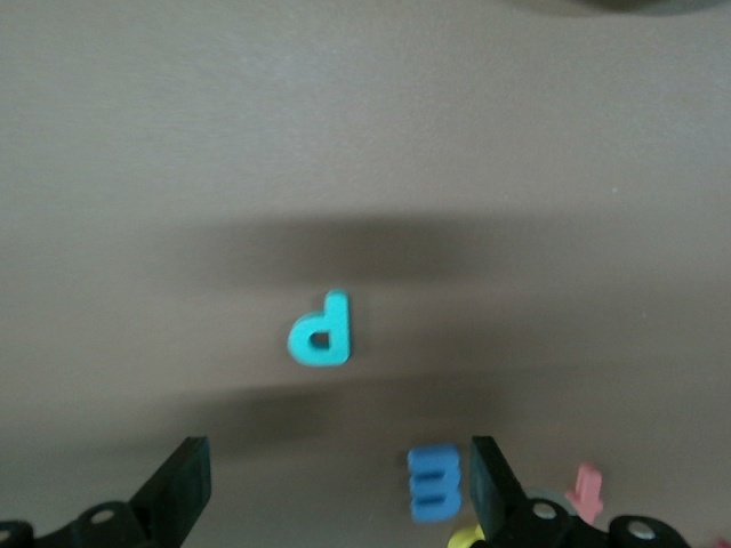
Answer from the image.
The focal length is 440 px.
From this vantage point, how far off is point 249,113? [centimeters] 17.5 cm
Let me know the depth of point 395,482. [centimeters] 21.8 cm
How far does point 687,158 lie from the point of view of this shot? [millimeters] 193 mm
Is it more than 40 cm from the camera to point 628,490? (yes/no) no
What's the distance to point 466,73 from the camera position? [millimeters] 178 mm
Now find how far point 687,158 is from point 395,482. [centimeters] 20.1 cm
